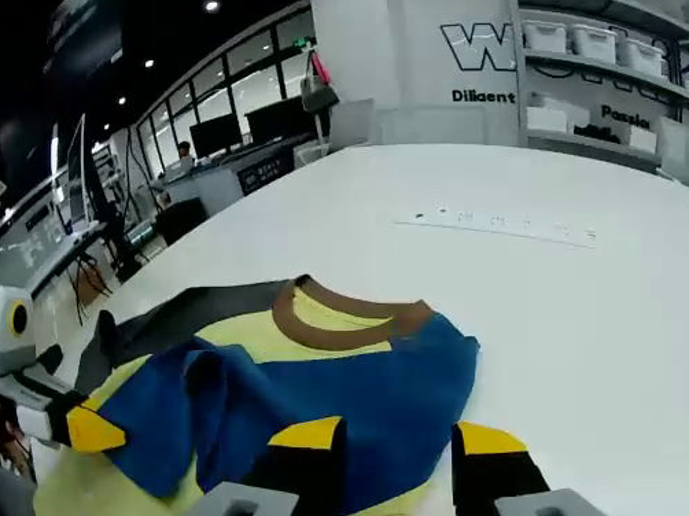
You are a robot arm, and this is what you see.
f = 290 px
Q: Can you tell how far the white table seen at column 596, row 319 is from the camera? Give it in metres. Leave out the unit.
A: 0.162
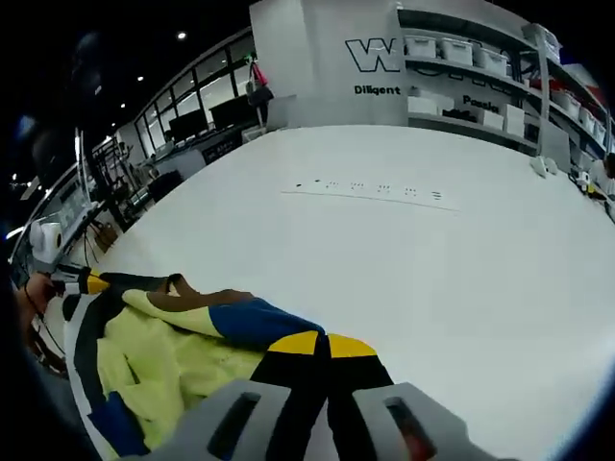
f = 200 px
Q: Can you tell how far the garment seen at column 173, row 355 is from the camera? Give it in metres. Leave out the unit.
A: 0.107
